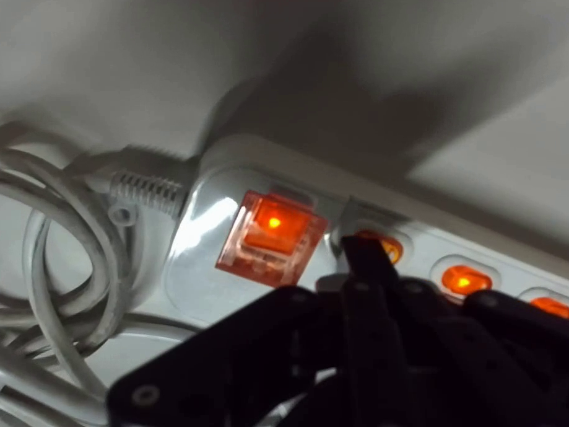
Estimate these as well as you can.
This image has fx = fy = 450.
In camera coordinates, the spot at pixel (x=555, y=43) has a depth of 185 millimeters.
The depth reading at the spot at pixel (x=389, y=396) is 77 millimeters.
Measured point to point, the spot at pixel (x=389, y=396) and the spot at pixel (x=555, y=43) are 174 millimeters apart.
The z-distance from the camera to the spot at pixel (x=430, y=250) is 181 millimeters.
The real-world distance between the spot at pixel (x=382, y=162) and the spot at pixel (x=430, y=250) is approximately 46 millimeters.
